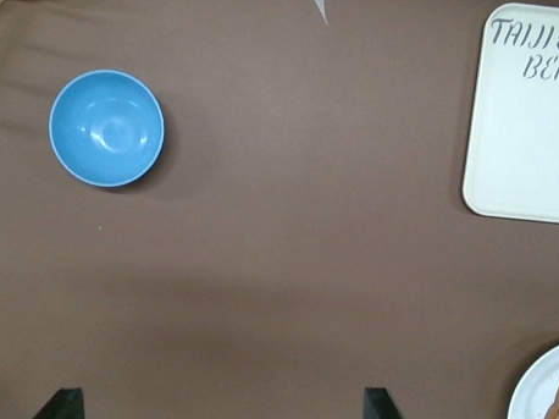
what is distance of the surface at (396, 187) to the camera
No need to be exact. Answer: 616 mm
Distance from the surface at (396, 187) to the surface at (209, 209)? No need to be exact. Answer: 241 mm
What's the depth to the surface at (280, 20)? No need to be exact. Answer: 594 mm
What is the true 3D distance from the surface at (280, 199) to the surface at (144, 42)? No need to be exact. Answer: 261 mm
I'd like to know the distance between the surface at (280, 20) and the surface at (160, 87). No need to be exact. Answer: 172 mm
